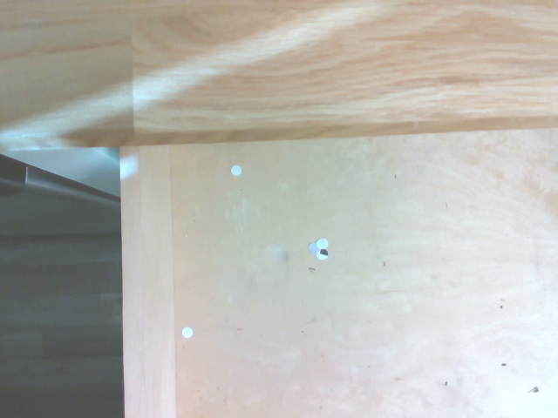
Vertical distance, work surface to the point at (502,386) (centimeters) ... 0.0
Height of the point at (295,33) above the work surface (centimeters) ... 19.4
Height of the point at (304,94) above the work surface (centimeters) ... 19.3
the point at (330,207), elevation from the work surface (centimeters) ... 0.0
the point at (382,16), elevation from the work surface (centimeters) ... 19.5
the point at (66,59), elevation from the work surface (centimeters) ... 19.3
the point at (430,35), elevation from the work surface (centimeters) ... 19.5
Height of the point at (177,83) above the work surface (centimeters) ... 19.3
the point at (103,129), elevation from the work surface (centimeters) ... 19.2
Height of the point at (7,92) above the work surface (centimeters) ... 19.2
